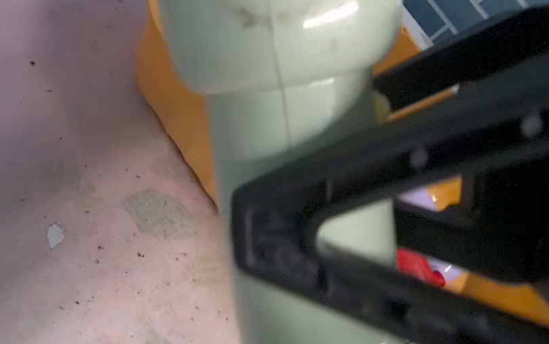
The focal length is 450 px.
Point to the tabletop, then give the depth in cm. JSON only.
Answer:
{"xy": [11, 126], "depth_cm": 24.5}

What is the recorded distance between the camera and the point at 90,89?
11.21 inches

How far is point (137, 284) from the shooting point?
0.257 metres

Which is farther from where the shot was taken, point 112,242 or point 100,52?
point 100,52

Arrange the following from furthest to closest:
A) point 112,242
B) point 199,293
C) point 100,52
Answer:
point 100,52, point 199,293, point 112,242

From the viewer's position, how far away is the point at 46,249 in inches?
9.22

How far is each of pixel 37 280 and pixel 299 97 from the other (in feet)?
0.651

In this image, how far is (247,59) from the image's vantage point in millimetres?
85

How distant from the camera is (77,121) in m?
0.271

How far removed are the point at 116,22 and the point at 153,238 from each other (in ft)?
0.503

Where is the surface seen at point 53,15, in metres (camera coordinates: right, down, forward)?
(-0.152, -0.099, 0.287)

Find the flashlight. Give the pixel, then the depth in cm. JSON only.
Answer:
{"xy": [291, 21], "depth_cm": 8.2}

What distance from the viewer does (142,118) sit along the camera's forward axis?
299 millimetres

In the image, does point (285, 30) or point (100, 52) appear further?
point (100, 52)

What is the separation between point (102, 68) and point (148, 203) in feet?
0.310

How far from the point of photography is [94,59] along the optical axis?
294 millimetres

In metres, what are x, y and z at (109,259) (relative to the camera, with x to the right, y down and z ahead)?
(-0.095, 0.046, 0.253)

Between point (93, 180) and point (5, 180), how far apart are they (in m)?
0.048

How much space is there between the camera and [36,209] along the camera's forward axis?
0.781 feet
